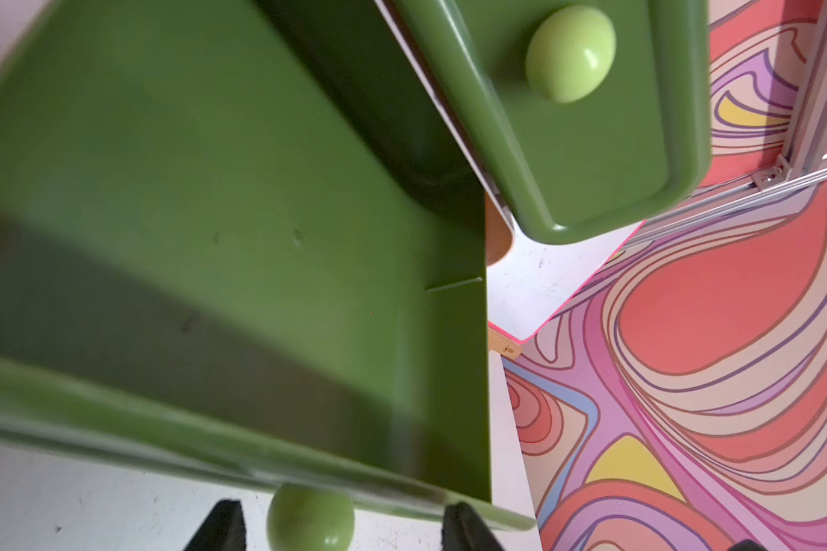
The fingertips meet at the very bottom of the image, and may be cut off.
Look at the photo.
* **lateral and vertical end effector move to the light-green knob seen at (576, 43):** 62 millimetres to the right; 96 millimetres up
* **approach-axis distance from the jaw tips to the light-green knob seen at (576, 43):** 69 millimetres
